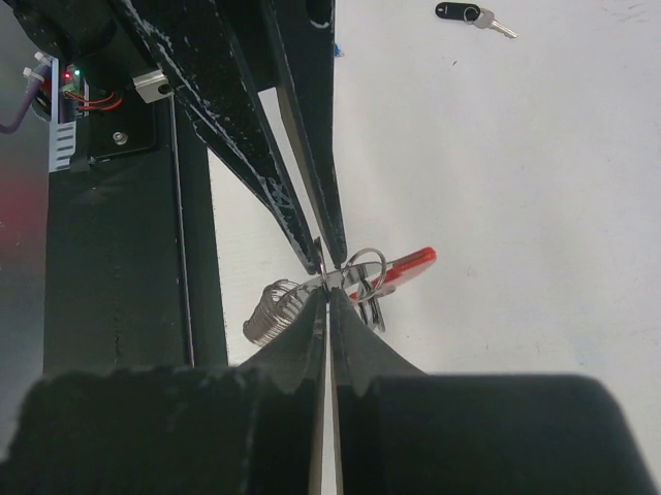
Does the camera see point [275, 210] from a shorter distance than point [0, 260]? Yes
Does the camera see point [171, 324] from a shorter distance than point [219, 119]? No
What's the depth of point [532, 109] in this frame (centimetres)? 40.3
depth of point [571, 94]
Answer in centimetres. 40.6
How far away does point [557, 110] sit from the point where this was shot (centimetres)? 40.2
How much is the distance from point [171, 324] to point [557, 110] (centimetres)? 42.7
